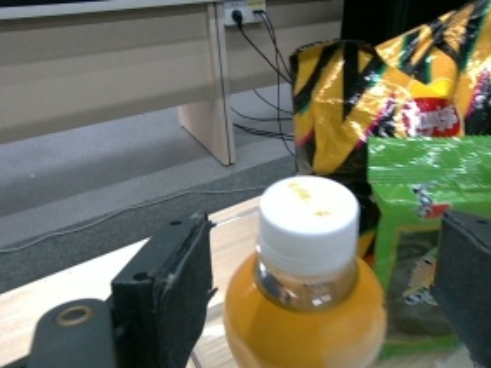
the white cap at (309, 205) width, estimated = 2.7cm
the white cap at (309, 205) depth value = 11.1cm
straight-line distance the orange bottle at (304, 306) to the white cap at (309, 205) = 3.1cm
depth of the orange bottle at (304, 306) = 11.5cm
